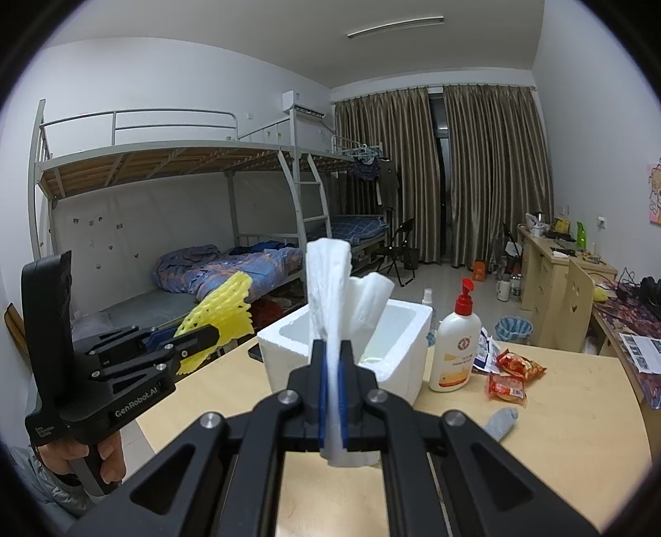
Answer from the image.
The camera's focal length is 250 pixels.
Check whether the distance from the camera to the surface at (229, 346) is below 7 feet.
Answer: Yes.
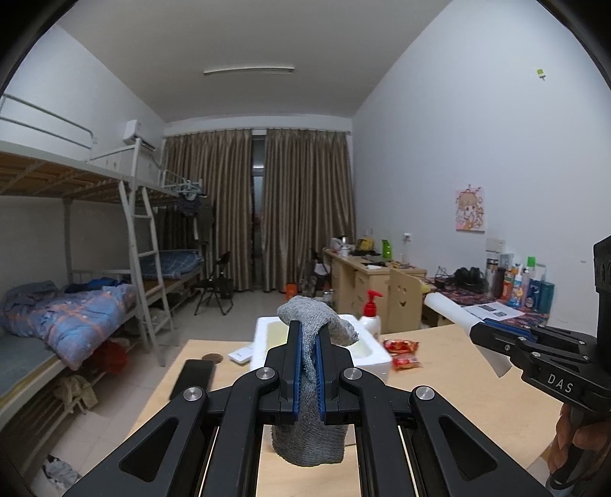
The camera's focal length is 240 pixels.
Check whether the distance from the camera to the surface at (132, 363) is below 1.9 feet.
Answer: No.
